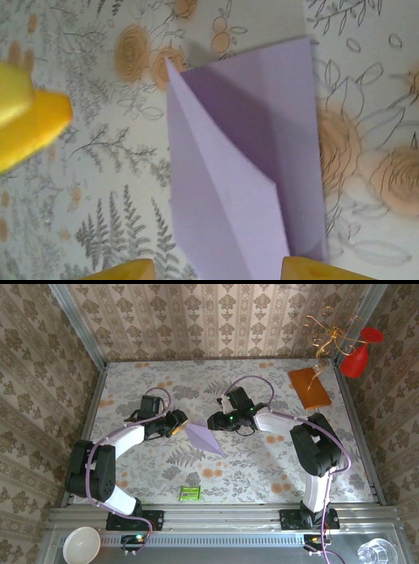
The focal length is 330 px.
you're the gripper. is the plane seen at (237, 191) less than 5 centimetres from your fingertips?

No

